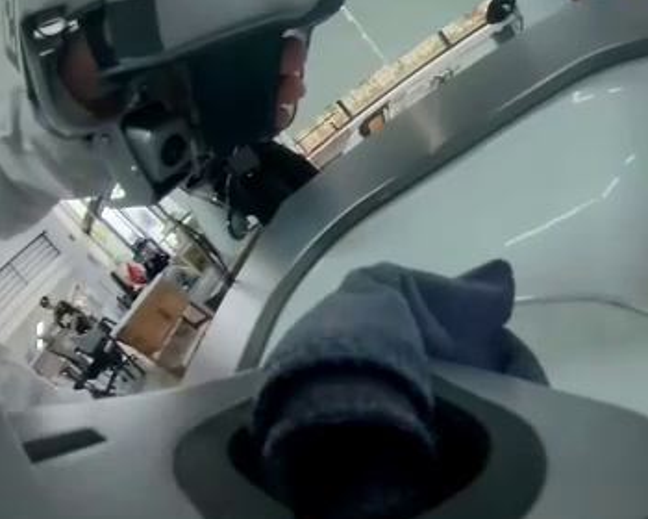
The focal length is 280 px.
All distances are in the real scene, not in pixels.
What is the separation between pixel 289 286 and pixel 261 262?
65 mm

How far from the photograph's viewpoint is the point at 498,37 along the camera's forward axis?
2.238 metres

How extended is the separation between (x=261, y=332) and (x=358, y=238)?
0.098 meters

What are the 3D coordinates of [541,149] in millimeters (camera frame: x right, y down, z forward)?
(145, -71, 143)

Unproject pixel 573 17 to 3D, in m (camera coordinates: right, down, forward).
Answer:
(0.242, -0.234, 0.145)

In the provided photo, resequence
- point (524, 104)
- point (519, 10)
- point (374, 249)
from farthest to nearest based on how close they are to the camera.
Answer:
point (519, 10) → point (374, 249) → point (524, 104)

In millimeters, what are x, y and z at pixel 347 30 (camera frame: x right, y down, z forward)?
(207, -2790, 2733)

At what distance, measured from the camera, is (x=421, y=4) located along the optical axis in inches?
93.90

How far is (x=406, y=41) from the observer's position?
2705 millimetres

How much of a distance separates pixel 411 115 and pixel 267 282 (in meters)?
0.215

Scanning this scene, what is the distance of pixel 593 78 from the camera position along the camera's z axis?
0.342ft

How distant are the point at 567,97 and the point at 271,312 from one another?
0.250 metres

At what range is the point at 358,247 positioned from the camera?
21.4cm

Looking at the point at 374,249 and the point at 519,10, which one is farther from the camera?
the point at 519,10

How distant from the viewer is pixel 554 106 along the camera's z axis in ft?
0.415

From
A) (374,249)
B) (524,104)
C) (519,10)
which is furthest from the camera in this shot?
(519,10)

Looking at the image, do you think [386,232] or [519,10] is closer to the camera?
[386,232]

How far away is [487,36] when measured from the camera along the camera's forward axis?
227.4 cm

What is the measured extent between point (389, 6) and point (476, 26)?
3.711 feet

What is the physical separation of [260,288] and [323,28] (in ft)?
12.513

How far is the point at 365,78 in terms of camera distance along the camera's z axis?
3072 mm

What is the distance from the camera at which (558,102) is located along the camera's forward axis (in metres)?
0.125
